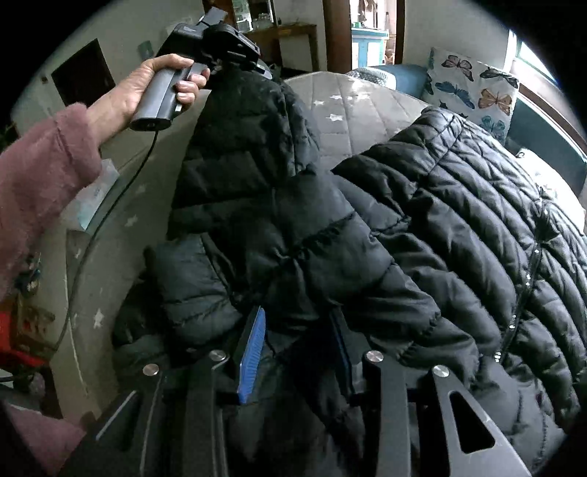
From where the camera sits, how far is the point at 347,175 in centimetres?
17.5

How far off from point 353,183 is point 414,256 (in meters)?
0.077

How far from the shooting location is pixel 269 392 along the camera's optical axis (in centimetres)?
10.6

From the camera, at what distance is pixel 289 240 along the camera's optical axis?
124mm

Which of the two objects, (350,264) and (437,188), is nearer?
(350,264)

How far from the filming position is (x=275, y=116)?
165 millimetres

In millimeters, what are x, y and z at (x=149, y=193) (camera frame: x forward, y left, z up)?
(249, 200, 81)

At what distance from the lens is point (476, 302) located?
0.112 metres

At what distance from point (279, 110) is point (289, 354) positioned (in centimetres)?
18.9

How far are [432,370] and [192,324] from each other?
11.5cm

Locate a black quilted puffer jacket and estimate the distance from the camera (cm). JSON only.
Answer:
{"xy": [458, 205], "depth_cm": 14.6}

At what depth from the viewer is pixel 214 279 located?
0.400 ft

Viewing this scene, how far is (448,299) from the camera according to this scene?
11.3 centimetres

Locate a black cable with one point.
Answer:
[124, 190]

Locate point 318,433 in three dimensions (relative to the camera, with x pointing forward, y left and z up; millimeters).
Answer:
(91, -12, -96)

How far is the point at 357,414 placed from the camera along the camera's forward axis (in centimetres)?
9.0

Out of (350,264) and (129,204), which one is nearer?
(350,264)

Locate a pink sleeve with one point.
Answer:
(41, 176)

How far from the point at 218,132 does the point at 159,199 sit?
13.3 centimetres
